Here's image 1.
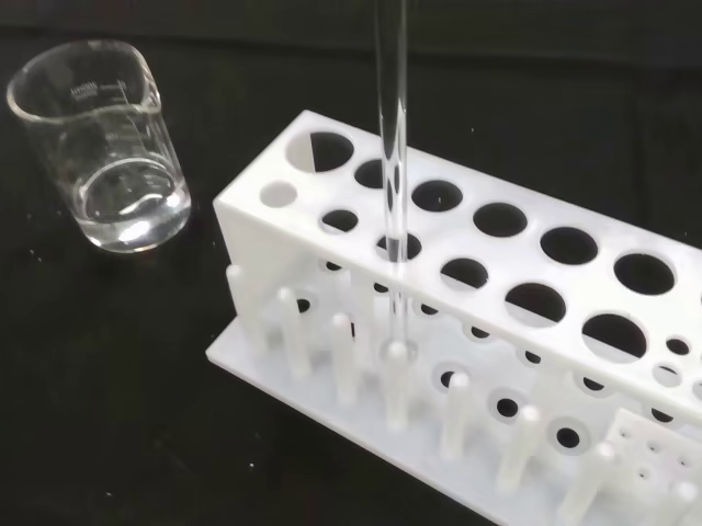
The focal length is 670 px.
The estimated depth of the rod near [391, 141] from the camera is 20.7 centimetres.
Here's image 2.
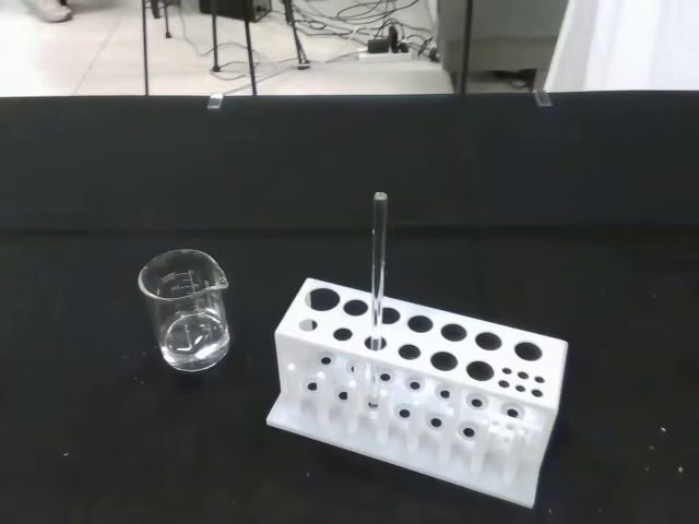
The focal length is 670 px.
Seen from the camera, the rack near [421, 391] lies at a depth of 56.1 centimetres.
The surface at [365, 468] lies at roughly 55.3 centimetres from the camera.
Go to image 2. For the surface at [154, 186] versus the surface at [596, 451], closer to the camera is the surface at [596, 451].
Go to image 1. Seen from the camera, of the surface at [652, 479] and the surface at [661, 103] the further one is the surface at [661, 103].
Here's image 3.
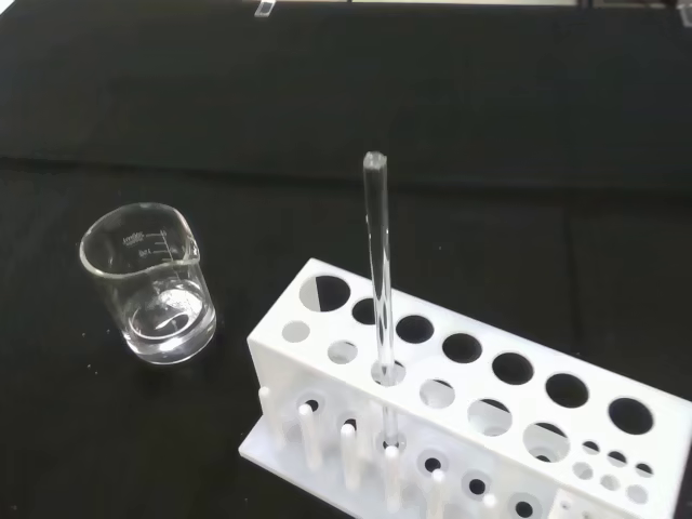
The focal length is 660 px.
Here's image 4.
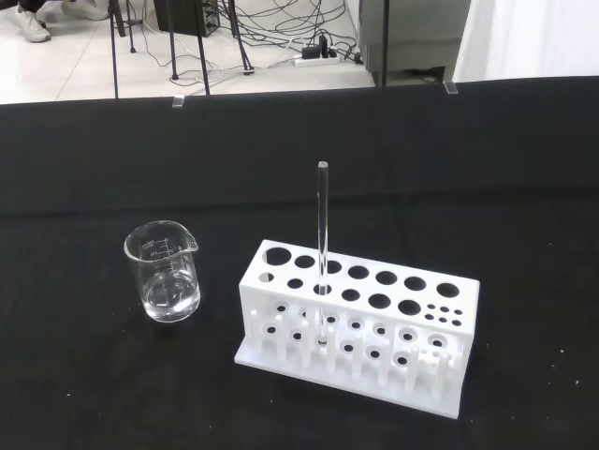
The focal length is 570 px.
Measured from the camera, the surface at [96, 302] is 67.6 centimetres away.
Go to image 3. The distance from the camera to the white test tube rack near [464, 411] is 33.3 centimetres.
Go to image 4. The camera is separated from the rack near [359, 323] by 55.1 centimetres.
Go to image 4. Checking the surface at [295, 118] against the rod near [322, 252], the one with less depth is the rod near [322, 252].
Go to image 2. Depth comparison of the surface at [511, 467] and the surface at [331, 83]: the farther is the surface at [331, 83].
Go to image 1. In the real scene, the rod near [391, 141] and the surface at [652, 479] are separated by 17.6 centimetres, point to point.
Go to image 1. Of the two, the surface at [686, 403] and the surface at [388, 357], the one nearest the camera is the surface at [686, 403].
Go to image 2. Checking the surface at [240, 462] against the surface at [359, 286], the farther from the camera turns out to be the surface at [359, 286].
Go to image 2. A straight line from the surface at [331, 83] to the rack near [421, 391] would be 229.8 centimetres long.
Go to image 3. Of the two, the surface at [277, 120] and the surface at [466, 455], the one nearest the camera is the surface at [466, 455].
